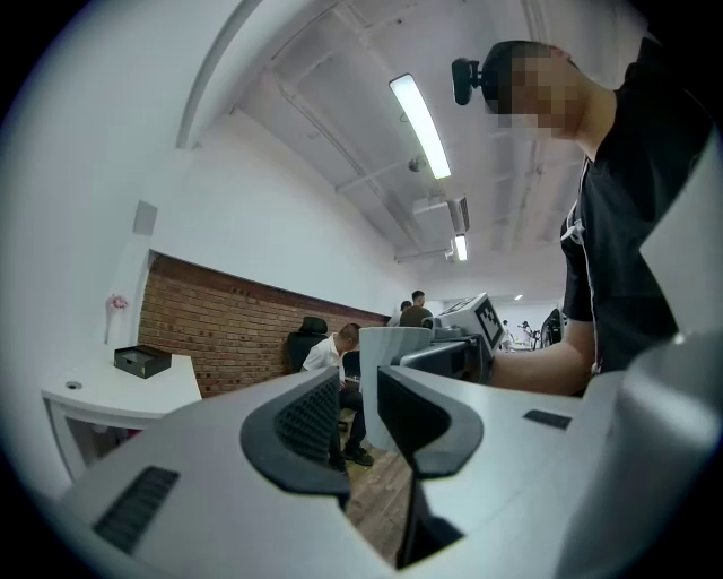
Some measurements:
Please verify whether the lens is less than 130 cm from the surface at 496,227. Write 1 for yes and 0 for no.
0

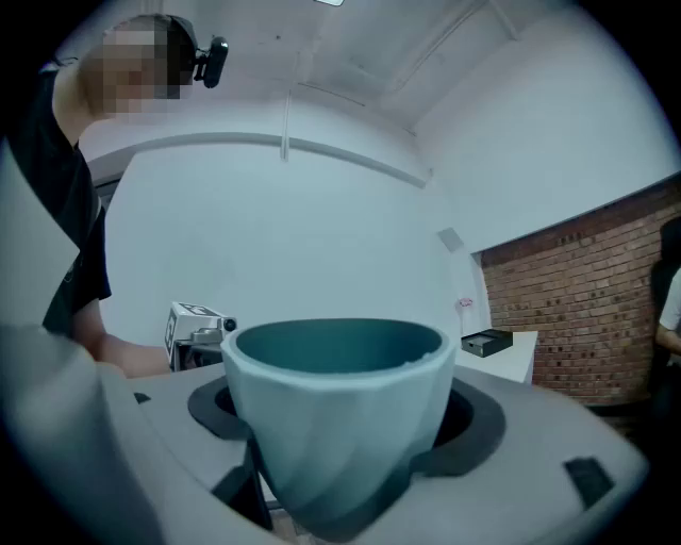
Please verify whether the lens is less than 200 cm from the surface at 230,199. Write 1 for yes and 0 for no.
1

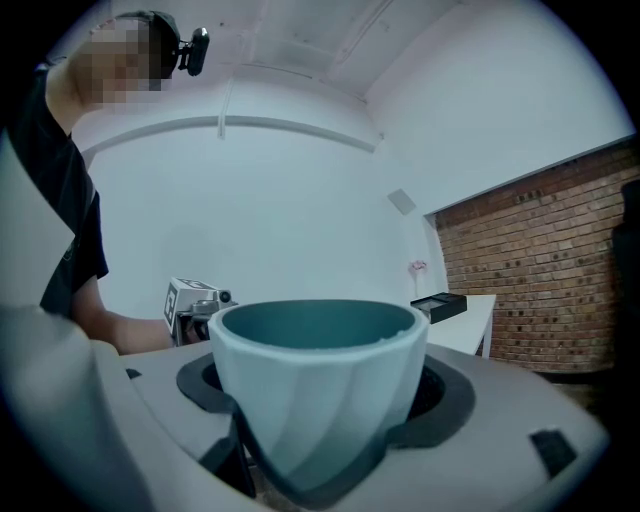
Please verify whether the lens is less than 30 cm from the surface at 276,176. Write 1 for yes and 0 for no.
0

